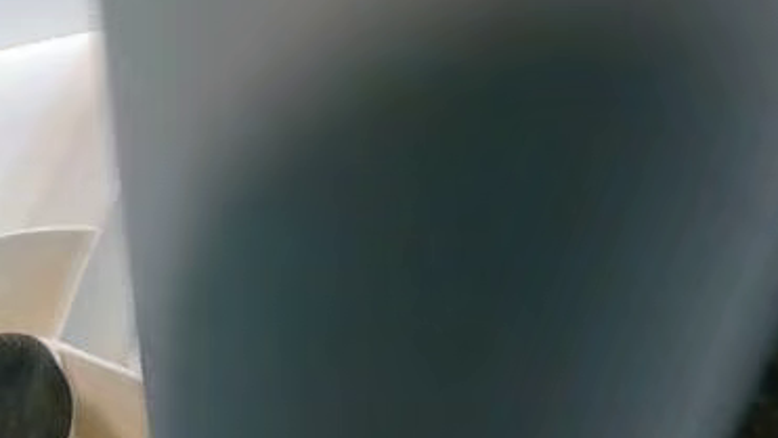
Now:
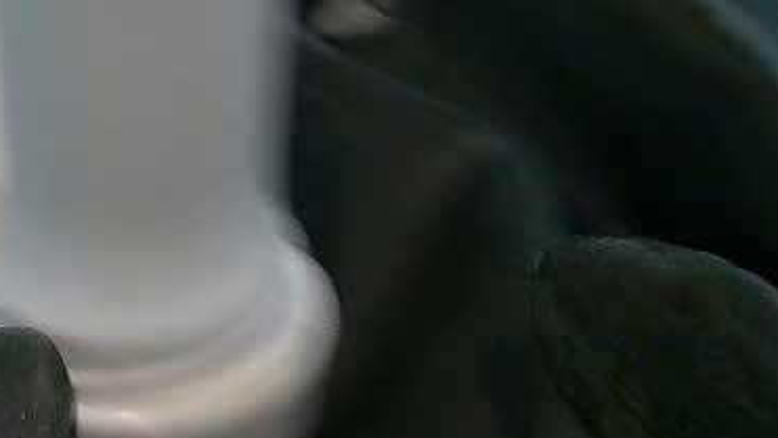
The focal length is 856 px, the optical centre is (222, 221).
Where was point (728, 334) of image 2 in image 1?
on the gripper
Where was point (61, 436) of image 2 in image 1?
on the gripper
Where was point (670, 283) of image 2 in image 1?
on the gripper
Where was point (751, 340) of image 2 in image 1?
on the gripper
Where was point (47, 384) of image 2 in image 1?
on the gripper
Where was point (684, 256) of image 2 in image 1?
on the gripper
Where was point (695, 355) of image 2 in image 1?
on the gripper
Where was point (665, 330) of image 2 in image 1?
on the gripper
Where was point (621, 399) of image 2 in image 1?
on the gripper
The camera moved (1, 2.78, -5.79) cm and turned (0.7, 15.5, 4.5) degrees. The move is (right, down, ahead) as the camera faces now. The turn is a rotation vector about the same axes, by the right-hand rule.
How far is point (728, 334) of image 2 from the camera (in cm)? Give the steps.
In image 1: it moves with the camera, so can't triangulate
Depth by eye ~ 7.4 cm
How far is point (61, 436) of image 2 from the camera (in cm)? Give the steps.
In image 1: it moves with the camera, so can't triangulate
Depth by eye ~ 9.2 cm
